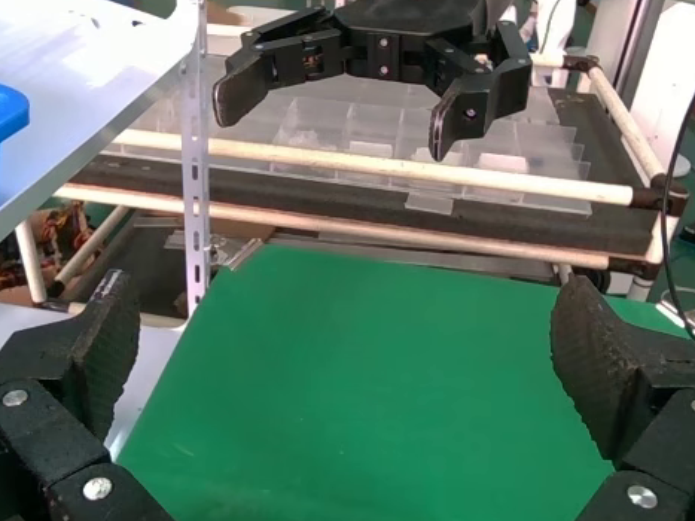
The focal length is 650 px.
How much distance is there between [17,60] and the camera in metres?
0.496

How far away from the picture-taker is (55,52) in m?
0.521

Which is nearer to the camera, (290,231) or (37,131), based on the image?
(37,131)

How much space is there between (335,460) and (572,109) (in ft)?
3.208

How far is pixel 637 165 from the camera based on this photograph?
3.557 ft

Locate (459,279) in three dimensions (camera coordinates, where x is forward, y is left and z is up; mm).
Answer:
(792, -133, -22)

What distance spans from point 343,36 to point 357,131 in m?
0.772

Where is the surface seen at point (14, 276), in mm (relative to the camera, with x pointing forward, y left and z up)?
(1499, 797, -37)

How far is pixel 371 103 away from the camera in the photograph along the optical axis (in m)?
1.208

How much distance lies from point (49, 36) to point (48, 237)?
1311 mm

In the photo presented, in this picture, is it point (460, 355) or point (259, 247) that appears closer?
point (460, 355)

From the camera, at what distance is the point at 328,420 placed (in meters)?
0.589

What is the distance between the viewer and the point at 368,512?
51.5cm

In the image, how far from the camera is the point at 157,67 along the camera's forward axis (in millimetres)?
543

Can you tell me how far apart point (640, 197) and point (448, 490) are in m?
0.555

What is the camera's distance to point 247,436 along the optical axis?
56.3cm

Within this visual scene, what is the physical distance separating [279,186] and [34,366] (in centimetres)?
89.9

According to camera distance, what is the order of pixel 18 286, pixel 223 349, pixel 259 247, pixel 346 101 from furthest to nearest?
pixel 18 286 → pixel 346 101 → pixel 259 247 → pixel 223 349

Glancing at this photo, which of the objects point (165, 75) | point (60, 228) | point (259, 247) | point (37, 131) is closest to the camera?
point (37, 131)

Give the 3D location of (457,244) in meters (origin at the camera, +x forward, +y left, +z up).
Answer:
(0.967, -0.160, 0.023)

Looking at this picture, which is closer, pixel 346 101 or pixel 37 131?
pixel 37 131

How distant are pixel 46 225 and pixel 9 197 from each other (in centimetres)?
154.7

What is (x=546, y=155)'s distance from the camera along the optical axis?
1055 mm
